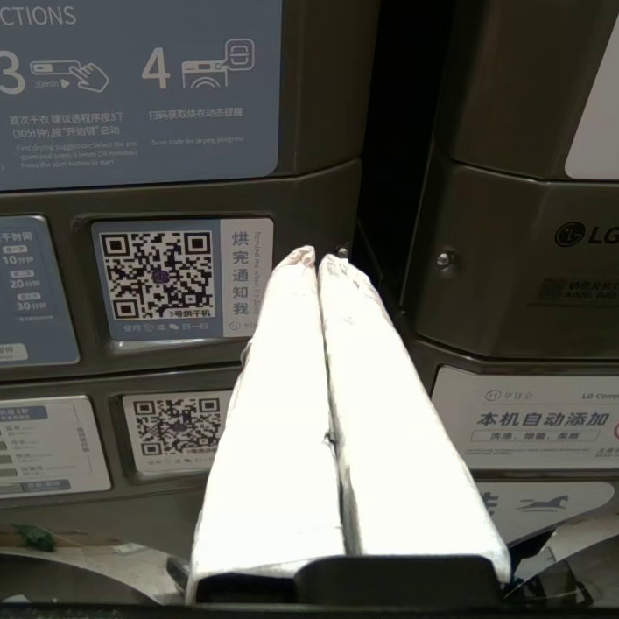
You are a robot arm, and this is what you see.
Of the two, the instruction sticker at 530,423 and the QR sticker at 156,261, which one is farther back? Reply in plain English.
Answer: Between the QR sticker at 156,261 and the instruction sticker at 530,423, the one that lies farther from the camera is the instruction sticker.
Is the QR sticker at 156,261 more than 0.09 meters in width?
Answer: no
If you stretched a string from the instruction sticker at 530,423 straight to the QR sticker at 156,261, how long would it be (m)? Reply in plain English.
Answer: The instruction sticker at 530,423 and the QR sticker at 156,261 sit about 0.304 meters from each other.
